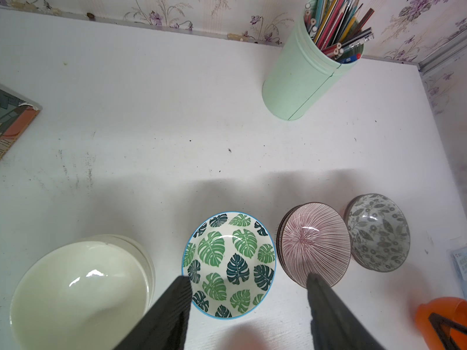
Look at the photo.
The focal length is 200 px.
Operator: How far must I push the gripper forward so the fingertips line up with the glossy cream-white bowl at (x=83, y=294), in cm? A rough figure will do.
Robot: 8
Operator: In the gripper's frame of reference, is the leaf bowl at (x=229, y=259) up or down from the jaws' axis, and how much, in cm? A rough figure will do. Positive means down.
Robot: 15
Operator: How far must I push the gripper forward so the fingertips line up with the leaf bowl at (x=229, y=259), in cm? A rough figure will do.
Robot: 15
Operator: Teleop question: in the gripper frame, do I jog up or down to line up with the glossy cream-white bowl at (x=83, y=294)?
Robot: down
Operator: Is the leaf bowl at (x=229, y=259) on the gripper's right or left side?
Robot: left
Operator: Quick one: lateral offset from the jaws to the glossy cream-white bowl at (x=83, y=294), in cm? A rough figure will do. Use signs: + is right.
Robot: -19
